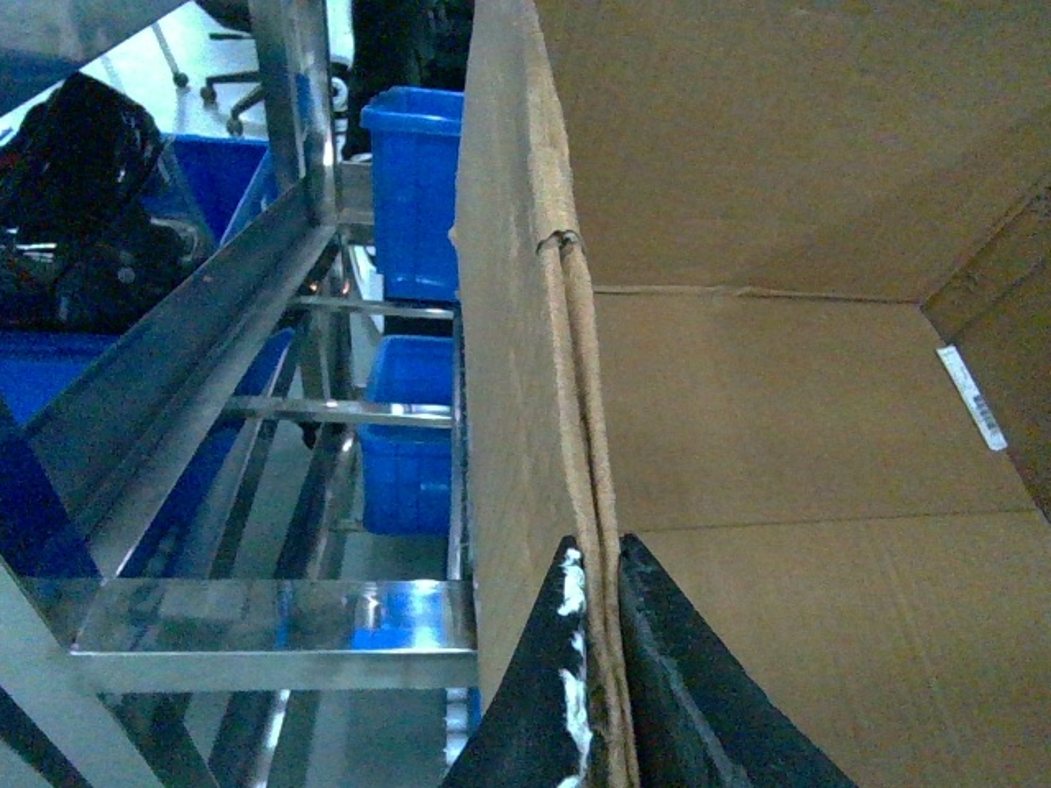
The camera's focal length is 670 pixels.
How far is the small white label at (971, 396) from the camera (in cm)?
38.6
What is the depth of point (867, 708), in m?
0.269
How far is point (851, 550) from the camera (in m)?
0.311
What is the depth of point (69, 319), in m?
0.684
